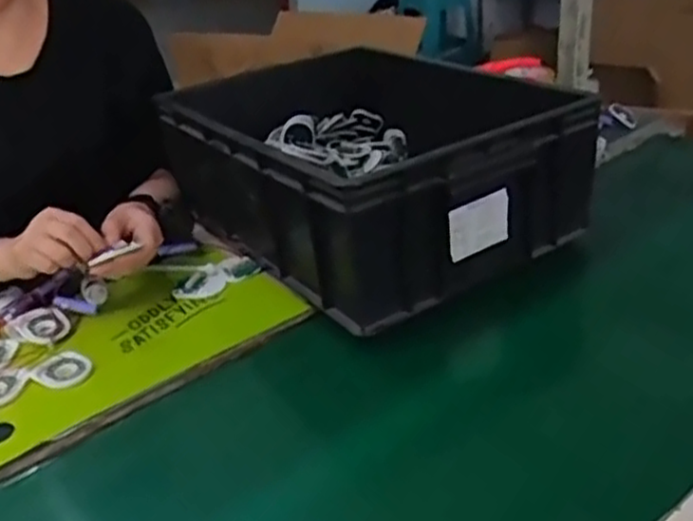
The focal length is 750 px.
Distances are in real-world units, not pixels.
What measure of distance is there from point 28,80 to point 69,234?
1.170ft

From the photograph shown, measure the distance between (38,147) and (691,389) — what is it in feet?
3.196

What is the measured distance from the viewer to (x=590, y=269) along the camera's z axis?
939mm

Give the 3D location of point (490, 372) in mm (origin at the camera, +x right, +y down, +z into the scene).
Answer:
(191, 148, 990)

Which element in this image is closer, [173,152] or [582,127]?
[582,127]

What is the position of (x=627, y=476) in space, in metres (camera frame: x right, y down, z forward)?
(0.420, 0.322, 1.106)

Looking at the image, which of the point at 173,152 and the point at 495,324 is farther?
the point at 173,152

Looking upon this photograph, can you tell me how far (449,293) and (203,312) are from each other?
0.906ft

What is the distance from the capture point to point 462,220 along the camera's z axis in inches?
30.31

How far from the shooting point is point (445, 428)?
3.585 ft

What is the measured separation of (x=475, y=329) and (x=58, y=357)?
0.476 metres

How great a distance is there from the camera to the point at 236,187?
953mm

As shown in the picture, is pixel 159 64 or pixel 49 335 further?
pixel 159 64

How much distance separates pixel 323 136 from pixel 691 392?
25.40 inches

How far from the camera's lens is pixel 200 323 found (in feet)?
2.728

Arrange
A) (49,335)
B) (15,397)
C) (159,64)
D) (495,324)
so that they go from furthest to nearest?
(159,64) → (495,324) → (49,335) → (15,397)

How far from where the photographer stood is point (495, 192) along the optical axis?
782 mm

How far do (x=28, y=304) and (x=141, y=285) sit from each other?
0.419 feet

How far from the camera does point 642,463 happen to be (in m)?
1.096

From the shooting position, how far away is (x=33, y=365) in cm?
76.3

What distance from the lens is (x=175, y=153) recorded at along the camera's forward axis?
3.525ft

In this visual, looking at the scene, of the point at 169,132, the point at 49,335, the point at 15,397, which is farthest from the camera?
the point at 169,132

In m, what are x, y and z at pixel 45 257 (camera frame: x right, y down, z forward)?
(-0.322, -0.004, 0.802)
